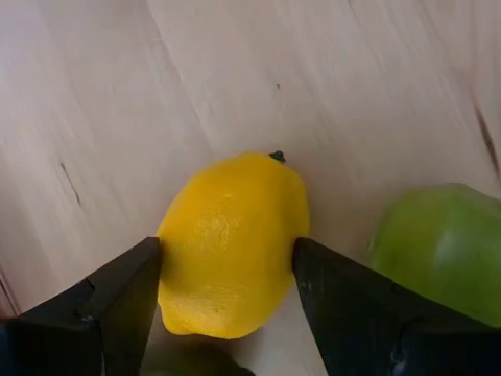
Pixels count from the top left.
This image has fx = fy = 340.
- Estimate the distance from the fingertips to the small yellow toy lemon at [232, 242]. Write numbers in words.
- one centimetre
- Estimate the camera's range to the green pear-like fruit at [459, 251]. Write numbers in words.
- nine centimetres
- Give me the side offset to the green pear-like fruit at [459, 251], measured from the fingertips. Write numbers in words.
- right six centimetres
